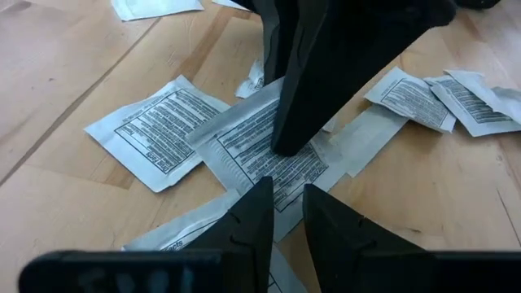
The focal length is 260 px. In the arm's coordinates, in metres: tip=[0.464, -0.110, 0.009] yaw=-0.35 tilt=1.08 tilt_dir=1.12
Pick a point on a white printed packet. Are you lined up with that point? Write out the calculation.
White printed packet: at (260, 150)
Where the gripper would land if lowered straight down: (287, 194)
Error right in the picture ~ -0.011 m
Error up in the picture ~ 0.019 m
Picture right, in the arm's axes = (cos(yaw), sin(yaw)) = (cos(-0.35), sin(-0.35)) = (0.939, -0.343)
Picture up, in the arm's axes = (-sin(yaw), cos(yaw)) = (0.343, 0.939)
Move = error right * picture right + error up * picture up = -0.011 * (0.939, -0.343) + 0.019 * (0.343, 0.939) = (-0.004, 0.022) m
Goal = tip + move = (0.464, -0.110) + (-0.004, 0.022) = (0.460, -0.088) m
Length of the move = sqrt((-0.004)**2 + 0.022**2) = 0.022 m
Lined up (within 0.02 m)? 0.022 >= 0.02, so no
